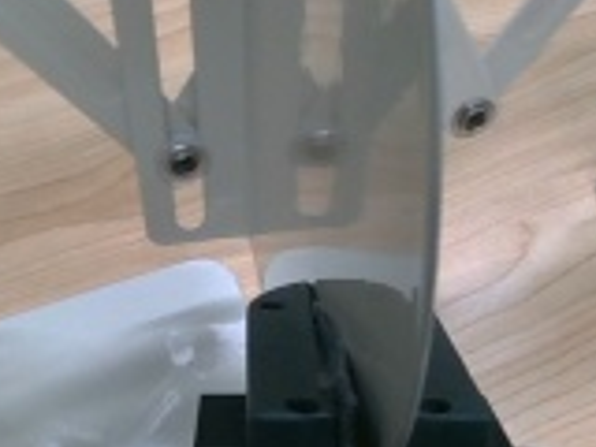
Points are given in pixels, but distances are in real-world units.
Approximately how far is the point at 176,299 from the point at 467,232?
0.081 metres

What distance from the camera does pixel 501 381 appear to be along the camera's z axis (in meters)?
0.195

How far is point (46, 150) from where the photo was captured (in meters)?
0.235

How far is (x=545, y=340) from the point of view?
0.203 metres

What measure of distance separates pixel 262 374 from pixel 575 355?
0.443 feet

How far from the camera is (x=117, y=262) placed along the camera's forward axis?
0.211 m

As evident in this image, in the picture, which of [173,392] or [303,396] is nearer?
[303,396]

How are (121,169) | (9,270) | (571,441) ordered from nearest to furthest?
(571,441)
(9,270)
(121,169)

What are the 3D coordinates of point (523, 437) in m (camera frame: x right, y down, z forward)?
(0.052, 0.050, 0.186)

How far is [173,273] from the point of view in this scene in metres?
0.209

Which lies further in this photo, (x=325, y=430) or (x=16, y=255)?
(x=16, y=255)

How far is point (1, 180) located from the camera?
0.227m

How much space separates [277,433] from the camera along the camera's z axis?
7.8 cm

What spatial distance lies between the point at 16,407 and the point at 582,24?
220 millimetres

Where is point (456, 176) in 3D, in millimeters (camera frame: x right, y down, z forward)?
(45, -13, 237)

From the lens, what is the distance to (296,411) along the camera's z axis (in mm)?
82

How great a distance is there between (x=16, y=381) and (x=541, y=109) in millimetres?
173
